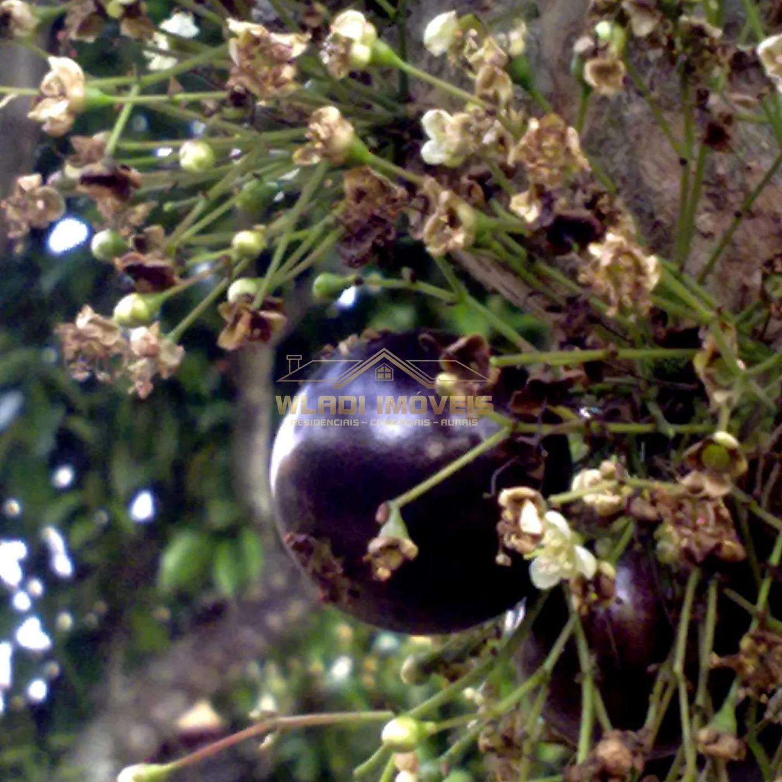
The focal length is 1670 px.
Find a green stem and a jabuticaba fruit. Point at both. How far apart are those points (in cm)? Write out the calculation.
Green stem: pixel (289, 228), depth: about 14.3 cm
Jabuticaba fruit: pixel (389, 468), depth: about 13.7 cm
Offset in the image plane: about 2.2 cm
Depth offset = 14.3 - 13.7 = 0.6 cm
Total distance = sqrt(offset in the image plane^2 + depth offset^2) = sqrt(2.2^2 + 0.6^2) = 2.3 cm
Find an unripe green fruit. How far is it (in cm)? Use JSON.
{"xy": [403, 734], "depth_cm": 12.1}
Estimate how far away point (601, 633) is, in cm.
13.5
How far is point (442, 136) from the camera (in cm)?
12.4
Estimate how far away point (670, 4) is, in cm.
12.2
